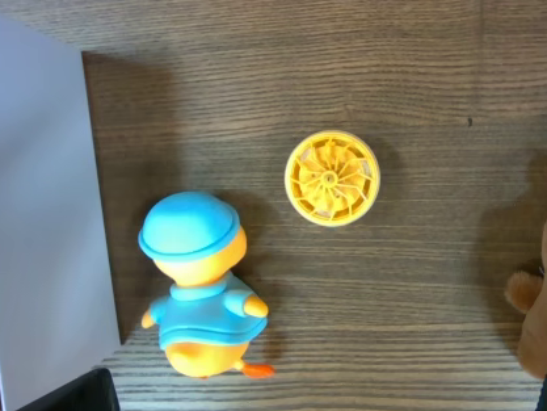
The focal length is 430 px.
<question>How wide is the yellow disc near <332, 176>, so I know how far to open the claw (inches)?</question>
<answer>My estimate is 2.0 inches.</answer>
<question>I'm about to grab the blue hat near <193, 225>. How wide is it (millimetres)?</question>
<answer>That'd be about 50 millimetres.</answer>
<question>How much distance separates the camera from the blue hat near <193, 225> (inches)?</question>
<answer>The camera is 8.6 inches from the blue hat near <193, 225>.</answer>
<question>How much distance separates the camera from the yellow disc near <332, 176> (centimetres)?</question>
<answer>Close to 22.9 centimetres.</answer>
